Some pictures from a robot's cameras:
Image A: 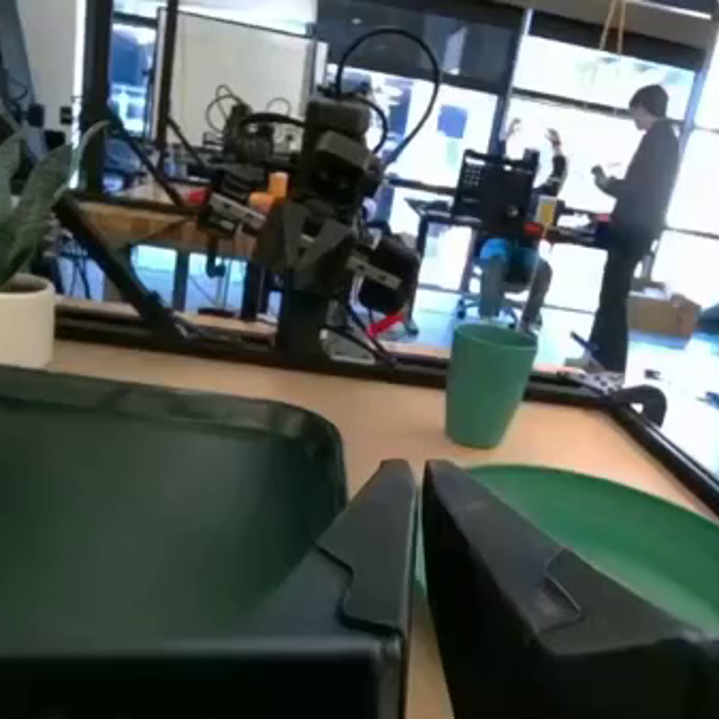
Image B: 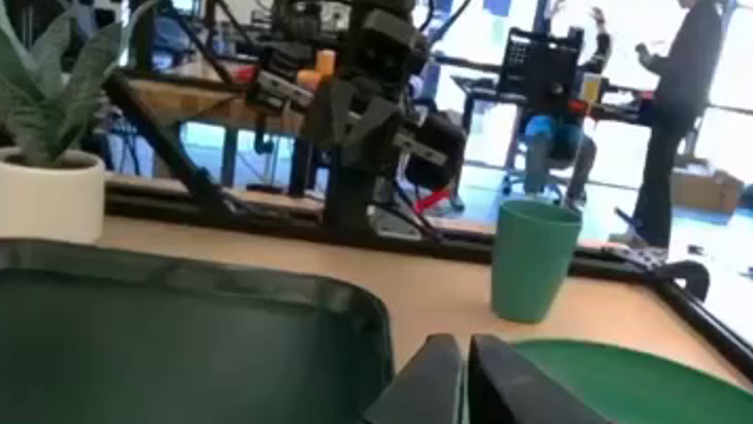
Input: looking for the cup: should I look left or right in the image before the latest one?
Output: Right
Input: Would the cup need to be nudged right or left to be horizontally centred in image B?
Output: Left
